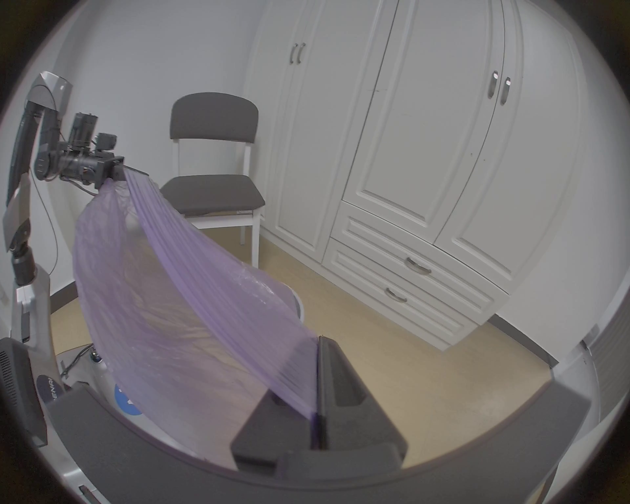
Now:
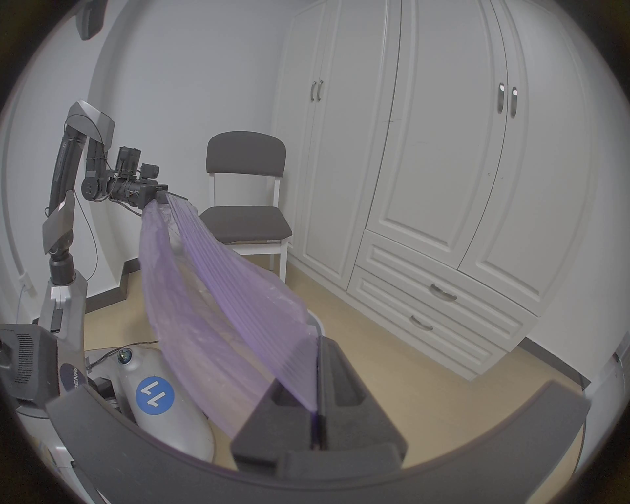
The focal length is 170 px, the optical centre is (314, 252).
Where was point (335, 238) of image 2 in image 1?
[310, 209]
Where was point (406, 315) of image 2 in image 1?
[380, 288]
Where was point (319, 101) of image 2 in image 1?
[298, 64]
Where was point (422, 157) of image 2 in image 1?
[406, 129]
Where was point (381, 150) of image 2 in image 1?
[363, 119]
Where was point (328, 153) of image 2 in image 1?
[305, 119]
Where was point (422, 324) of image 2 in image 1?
[397, 296]
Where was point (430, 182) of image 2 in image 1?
[411, 156]
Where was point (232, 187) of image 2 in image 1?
[198, 155]
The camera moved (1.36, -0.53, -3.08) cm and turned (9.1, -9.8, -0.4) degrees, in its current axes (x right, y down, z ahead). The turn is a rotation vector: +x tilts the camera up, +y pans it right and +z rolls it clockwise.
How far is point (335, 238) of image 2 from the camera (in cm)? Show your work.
In image 1: (310, 209)
Lens distortion: small
With the camera's turn undone = (310, 209) rotated by (-9.1, 9.8, 0.4) degrees = (339, 237)
Disparity in x = 339 - 335 = 4 px, too small to triangulate
Depth: about 85.3 cm
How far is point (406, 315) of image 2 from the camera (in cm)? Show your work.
In image 1: (380, 288)
Lens distortion: too large to triangulate
Depth: about 68.5 cm
